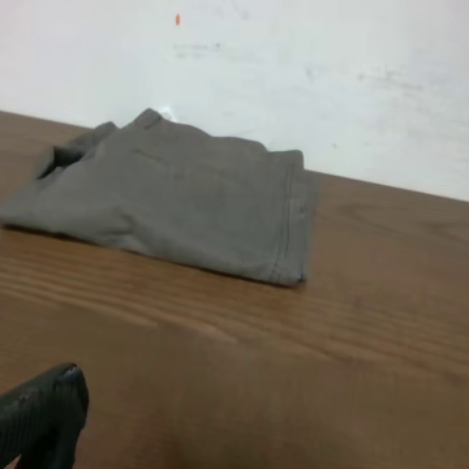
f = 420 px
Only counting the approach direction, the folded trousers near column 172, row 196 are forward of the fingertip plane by 32.8 cm.
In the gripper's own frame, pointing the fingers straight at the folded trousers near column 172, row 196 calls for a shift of 11.4 cm left and 7.9 cm down.
